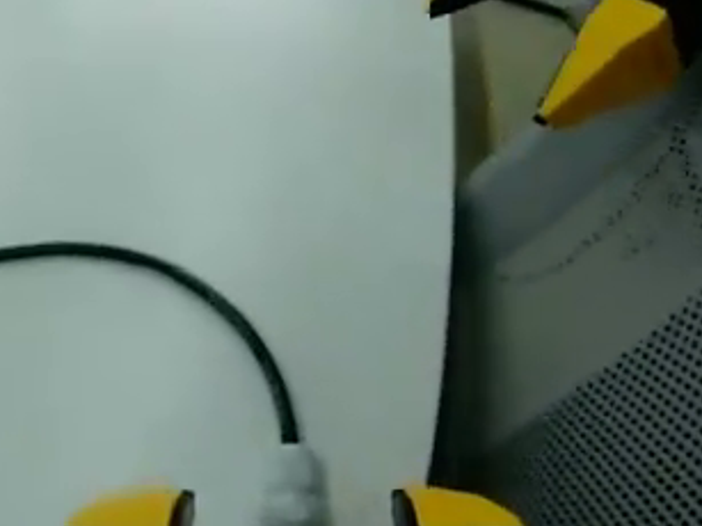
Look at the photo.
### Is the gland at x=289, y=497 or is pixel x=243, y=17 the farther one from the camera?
pixel x=243, y=17

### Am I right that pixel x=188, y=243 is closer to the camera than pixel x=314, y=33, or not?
yes

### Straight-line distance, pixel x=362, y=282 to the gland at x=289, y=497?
10 centimetres

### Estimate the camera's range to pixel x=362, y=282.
21 centimetres

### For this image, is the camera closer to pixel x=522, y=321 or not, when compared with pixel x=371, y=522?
no

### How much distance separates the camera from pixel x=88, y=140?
24 centimetres

